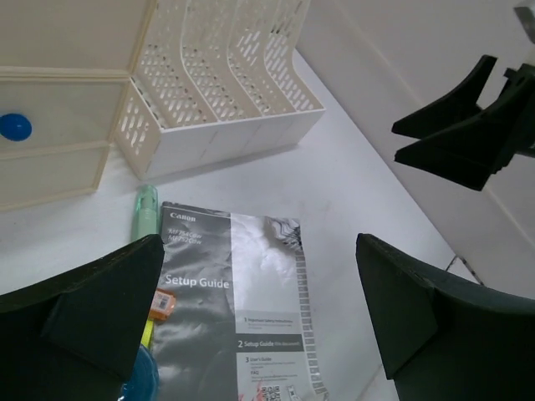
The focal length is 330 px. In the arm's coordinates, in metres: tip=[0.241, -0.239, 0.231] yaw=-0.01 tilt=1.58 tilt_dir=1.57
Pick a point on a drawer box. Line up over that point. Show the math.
Drawer box: pixel (68, 112)
Spot straight below the gripper: (138, 356)
Offset right in the image ≈ -0.116 m
Offset up in the image ≈ 0.129 m
Image right, in the arm's axes = (cos(yaw), sin(yaw)) = (cos(-0.01), sin(-0.01)) = (1.000, -0.010)
Image up, in the arm's axes = (-sin(yaw), cos(yaw)) = (0.010, 1.000)
Move = offset right × image right + offset up × image up = -0.116 × (1.000, -0.010) + 0.129 × (0.010, 1.000) = (-0.115, 0.130) m
Goal = tip + move = (0.241, -0.239) + (-0.115, 0.130) = (0.126, -0.109) m
Length of the move = √((-0.115)² + 0.130²) = 0.174 m
Already lined up (within 0.02 m)? 0.174 ≥ 0.02, so no
